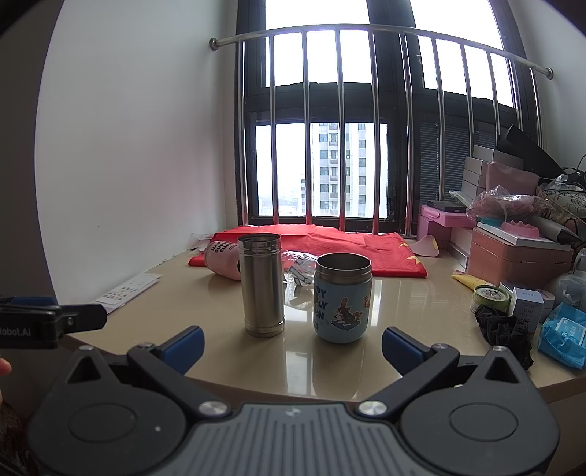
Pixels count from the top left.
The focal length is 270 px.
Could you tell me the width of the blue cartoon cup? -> 78mm
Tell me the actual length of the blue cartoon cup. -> 134mm
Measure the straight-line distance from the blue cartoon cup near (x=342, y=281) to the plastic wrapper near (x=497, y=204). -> 498mm
